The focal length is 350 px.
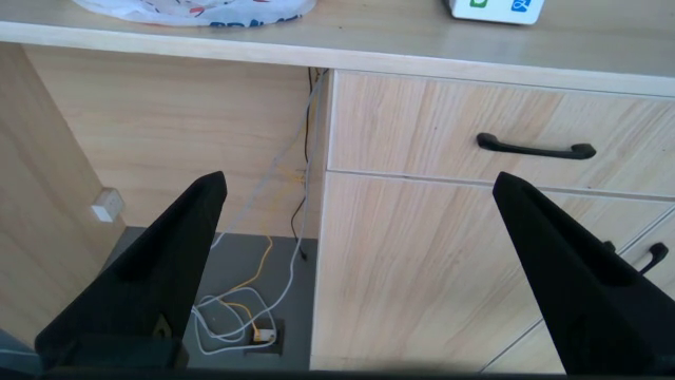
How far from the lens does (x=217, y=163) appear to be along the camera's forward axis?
3.493ft

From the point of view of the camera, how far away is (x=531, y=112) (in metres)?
0.329

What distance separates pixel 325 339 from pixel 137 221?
0.919 metres

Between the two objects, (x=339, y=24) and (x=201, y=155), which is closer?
(x=339, y=24)

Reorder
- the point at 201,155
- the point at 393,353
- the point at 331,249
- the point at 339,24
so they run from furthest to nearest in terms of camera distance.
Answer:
the point at 201,155 → the point at 393,353 → the point at 331,249 → the point at 339,24

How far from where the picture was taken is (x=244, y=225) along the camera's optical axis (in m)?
1.283

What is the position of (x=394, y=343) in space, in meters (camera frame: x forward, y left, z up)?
(0.778, -0.120, -0.317)

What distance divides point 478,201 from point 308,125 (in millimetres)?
606

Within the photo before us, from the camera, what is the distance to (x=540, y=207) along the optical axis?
0.365 ft

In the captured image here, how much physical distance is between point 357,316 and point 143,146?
2.631 feet

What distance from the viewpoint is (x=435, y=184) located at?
405 millimetres

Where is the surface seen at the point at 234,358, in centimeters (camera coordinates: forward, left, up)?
(105.2, 31.8, -47.4)

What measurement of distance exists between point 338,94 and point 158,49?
15.4 centimetres

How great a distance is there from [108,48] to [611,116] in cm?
45.2

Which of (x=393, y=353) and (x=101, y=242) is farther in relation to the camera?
(x=101, y=242)

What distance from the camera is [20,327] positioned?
35.31 inches

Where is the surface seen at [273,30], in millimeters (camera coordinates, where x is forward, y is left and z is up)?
(313, 60, 153)

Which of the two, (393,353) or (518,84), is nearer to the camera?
(518,84)

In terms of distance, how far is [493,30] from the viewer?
0.360 meters

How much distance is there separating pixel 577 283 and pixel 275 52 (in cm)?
27.5

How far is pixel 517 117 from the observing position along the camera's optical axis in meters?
0.335

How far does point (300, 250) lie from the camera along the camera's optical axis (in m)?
1.277

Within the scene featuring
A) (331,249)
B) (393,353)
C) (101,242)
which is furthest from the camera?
(101,242)
